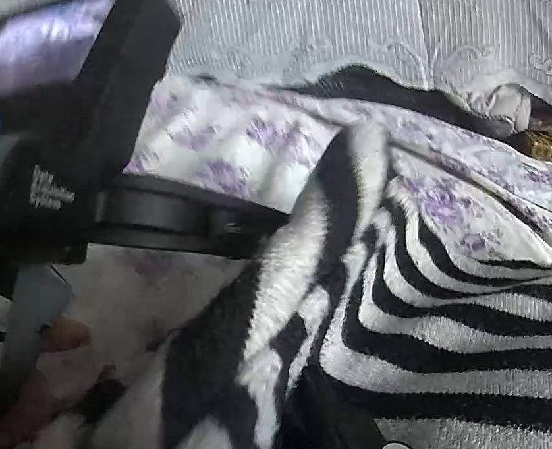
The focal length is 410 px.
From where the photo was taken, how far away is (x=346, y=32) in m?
0.505

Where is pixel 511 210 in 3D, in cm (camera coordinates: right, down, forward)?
(20.1, -1.7, 30.3)

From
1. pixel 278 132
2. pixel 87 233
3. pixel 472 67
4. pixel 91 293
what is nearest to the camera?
pixel 87 233

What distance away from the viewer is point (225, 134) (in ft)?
1.209

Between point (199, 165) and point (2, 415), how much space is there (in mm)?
251

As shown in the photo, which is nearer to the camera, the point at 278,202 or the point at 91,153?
the point at 91,153

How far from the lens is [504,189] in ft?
1.052

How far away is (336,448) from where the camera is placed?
0.081 metres

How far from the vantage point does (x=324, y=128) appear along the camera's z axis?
417 millimetres

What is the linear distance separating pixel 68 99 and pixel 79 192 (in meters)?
0.029

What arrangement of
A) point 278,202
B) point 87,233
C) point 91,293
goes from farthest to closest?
point 278,202 → point 91,293 → point 87,233

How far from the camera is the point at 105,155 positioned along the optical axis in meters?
0.097

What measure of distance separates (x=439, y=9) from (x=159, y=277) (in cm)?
48.5

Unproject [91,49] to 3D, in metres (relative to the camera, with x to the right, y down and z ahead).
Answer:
(-0.052, -0.054, 0.104)

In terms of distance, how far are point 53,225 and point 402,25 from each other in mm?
531

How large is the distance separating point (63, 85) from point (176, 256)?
0.142m

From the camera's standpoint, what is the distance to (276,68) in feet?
1.823

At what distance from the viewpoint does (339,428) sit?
0.087 m

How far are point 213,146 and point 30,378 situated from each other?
10.63 inches

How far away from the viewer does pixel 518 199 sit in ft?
0.992

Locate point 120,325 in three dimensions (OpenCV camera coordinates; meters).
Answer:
(-0.075, 0.048, 0.181)

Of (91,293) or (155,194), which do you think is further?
(91,293)

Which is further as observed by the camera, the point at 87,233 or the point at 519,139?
the point at 519,139
